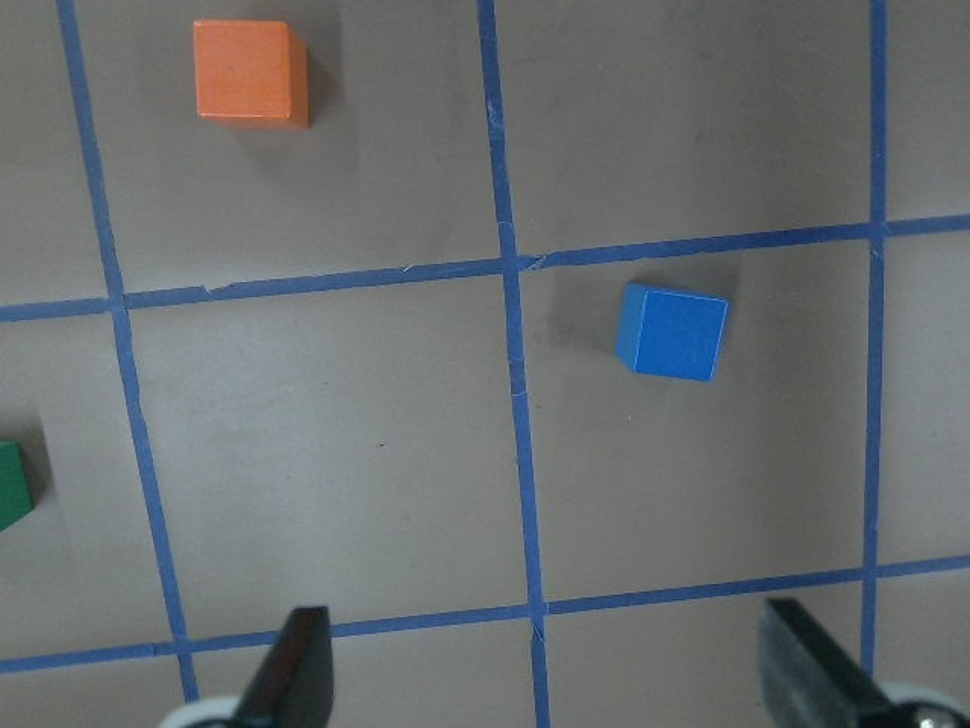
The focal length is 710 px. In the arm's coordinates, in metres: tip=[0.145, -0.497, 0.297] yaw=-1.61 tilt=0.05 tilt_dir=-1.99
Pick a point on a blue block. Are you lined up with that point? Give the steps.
Blue block: pixel (672, 329)
Going straight down, the gripper lands at: (488, 394)
Error right in the picture ≈ 0.105 m
Error up in the picture ≈ 0.043 m
Picture right, in the arm's axes = (cos(yaw), sin(yaw)) = (cos(-1.61), sin(-1.61)) = (-0.039, -0.999)
Picture up, in the arm's axes = (-sin(yaw), cos(yaw)) = (0.999, -0.039)
Move = error right * picture right + error up * picture up = 0.105 * (-0.039, -0.999) + 0.043 * (0.999, -0.039) = (0.039, -0.107) m
Goal = tip + move = (0.145, -0.497) + (0.039, -0.107) = (0.184, -0.604) m
Distance to move = sqrt(0.039^2 + (-0.107)^2) = 0.114 m
Lined up (within 0.02 m)? 0.114 >= 0.02, so no
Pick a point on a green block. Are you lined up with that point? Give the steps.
Green block: pixel (15, 496)
Going straight down, the gripper lands at: (488, 394)
Error right in the picture ≈ -0.301 m
Error up in the picture ≈ -0.054 m
Picture right, in the arm's axes = (cos(yaw), sin(yaw)) = (cos(-1.61), sin(-1.61)) = (-0.039, -0.999)
Picture up, in the arm's axes = (-sin(yaw), cos(yaw)) = (0.999, -0.039)
Move = error right * picture right + error up * picture up = -0.301 * (-0.039, -0.999) + (-0.054) * (0.999, -0.039) = (-0.042, 0.303) m
Goal = tip + move = (0.145, -0.497) + (-0.042, 0.303) = (0.103, -0.194) m
Distance to move = sqrt((-0.042)^2 + 0.303^2) = 0.306 m
Lined up (within 0.02 m)? 0.306 >= 0.02, so no
